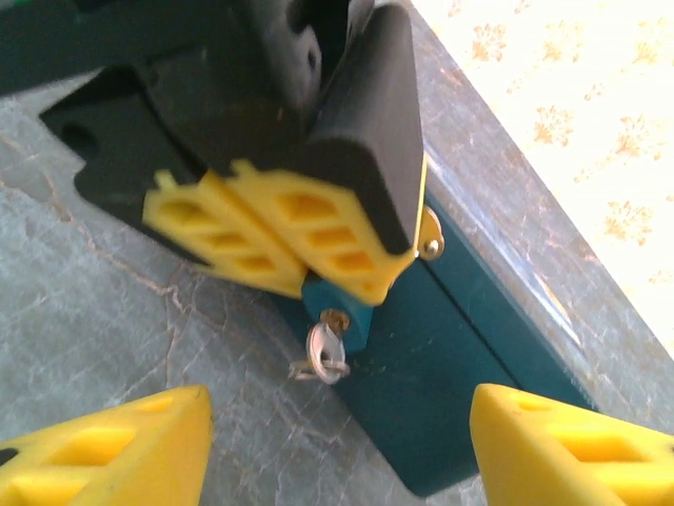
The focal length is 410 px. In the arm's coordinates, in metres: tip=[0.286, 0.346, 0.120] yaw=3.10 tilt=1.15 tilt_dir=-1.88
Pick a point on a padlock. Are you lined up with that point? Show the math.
Padlock: pixel (338, 309)
Where the gripper would land, going straight down: (213, 465)
Gap right in the picture ≈ -0.002 m
Gap up in the picture ≈ 0.023 m
Picture right, in the arm's axes = (cos(yaw), sin(yaw)) = (cos(3.10), sin(3.10)) = (-0.999, 0.042)
Picture up, in the arm's axes = (-sin(yaw), cos(yaw)) = (-0.042, -0.999)
Move = gap right × picture right + gap up × picture up = -0.002 × (-0.999, 0.042) + 0.023 × (-0.042, -0.999) = (0.001, -0.023) m
Target = tip + move = (0.286, 0.346) + (0.001, -0.023) = (0.287, 0.323) m
Distance to move = √(0.001² + (-0.023)²) = 0.023 m
Lined up (within 0.02 m)? 0.023 ≥ 0.02, so no
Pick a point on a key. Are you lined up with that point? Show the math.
Key: pixel (323, 356)
Where the gripper would land, going straight down: (213, 465)
Gap right in the picture ≈ -0.003 m
Gap up in the picture ≈ 0.012 m
Picture right, in the arm's axes = (cos(yaw), sin(yaw)) = (cos(3.10), sin(3.10)) = (-0.999, 0.042)
Picture up, in the arm's axes = (-sin(yaw), cos(yaw)) = (-0.042, -0.999)
Move = gap right × picture right + gap up × picture up = -0.003 × (-0.999, 0.042) + 0.012 × (-0.042, -0.999) = (0.002, -0.012) m
Target = tip + move = (0.286, 0.346) + (0.002, -0.012) = (0.288, 0.334) m
Distance to move = √(0.002² + (-0.012)²) = 0.012 m
Lined up (within 0.02 m)? 0.012 < 0.02, so yes
